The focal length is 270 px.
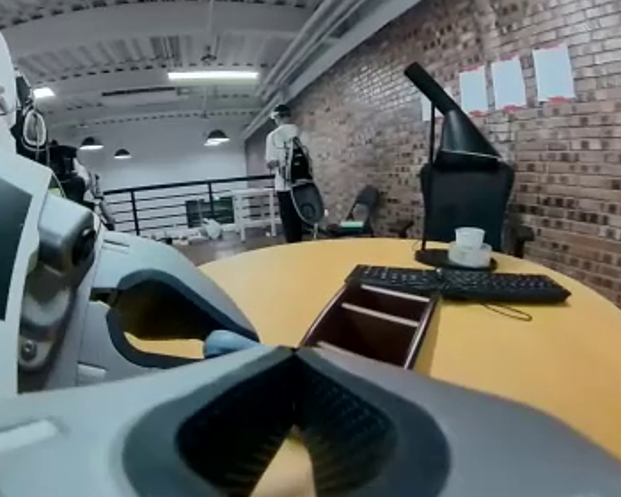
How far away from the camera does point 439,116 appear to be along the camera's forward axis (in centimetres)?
181.7

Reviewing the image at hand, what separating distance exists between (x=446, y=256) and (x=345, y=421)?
71.0 cm

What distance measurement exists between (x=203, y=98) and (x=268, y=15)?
2.380 m

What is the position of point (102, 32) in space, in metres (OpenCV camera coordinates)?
(-2.112, -2.126, 1.734)

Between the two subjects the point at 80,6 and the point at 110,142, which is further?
the point at 110,142

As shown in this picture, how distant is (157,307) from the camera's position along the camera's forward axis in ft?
0.501

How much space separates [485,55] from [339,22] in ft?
5.459

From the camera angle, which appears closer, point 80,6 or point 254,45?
point 80,6

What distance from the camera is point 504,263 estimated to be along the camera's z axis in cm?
63.4

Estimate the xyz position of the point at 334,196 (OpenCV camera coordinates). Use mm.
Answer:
(333, -711, 3607)

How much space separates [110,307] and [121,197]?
482.3 cm

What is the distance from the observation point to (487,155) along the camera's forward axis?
540mm

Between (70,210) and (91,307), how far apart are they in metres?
0.046

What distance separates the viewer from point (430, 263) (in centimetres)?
67.5

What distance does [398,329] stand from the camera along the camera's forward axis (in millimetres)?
255

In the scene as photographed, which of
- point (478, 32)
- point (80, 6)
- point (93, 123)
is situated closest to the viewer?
point (478, 32)

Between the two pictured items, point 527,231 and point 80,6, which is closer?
point 527,231

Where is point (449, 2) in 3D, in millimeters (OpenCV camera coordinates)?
(1056, -1743, 1358)

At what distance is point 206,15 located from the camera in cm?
207.8

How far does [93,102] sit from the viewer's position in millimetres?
3384

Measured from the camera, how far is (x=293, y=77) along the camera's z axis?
157.70 inches

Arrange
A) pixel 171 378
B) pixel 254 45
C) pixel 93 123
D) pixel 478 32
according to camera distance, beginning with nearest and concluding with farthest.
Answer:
pixel 171 378, pixel 478 32, pixel 254 45, pixel 93 123

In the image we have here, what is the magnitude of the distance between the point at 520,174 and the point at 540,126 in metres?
0.305
